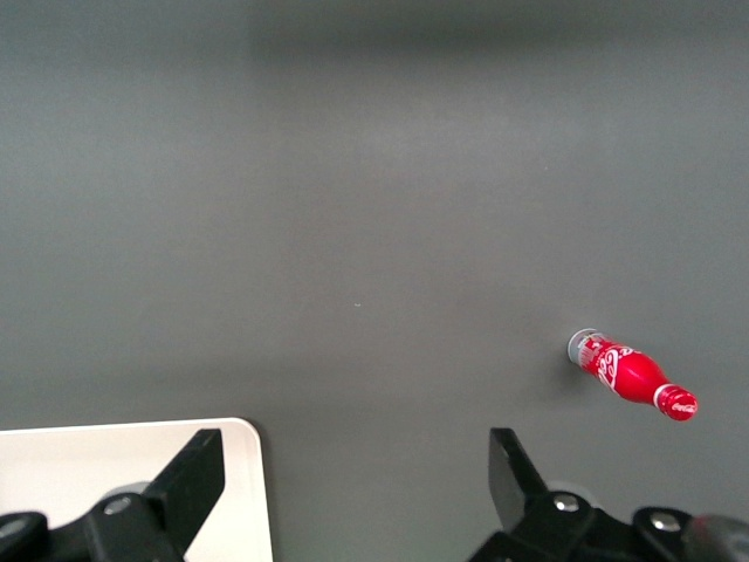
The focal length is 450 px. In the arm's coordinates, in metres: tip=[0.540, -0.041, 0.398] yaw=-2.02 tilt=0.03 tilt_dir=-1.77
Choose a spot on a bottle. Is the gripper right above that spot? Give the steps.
Bottle: pixel (625, 369)
Going straight down, the gripper lands at: (363, 286)
Error right in the picture: about 0.268 m
Error up in the picture: about -0.079 m
Picture right, in the arm's axes = (cos(yaw), sin(yaw)) = (cos(-2.02), sin(-2.02)) = (-0.434, -0.901)
Picture up, in the arm's axes = (-sin(yaw), cos(yaw)) = (0.901, -0.434)
Move = error right * picture right + error up * picture up = 0.268 * (-0.434, -0.901) + (-0.079) * (0.901, -0.434) = (-0.187, -0.207) m
New position = tip + move = (0.540, -0.041) + (-0.187, -0.207) = (0.353, -0.248) m
Length of the move = sqrt((-0.187)^2 + (-0.207)^2) = 0.279 m
Lined up (within 0.02 m)? 0.279 >= 0.02, so no
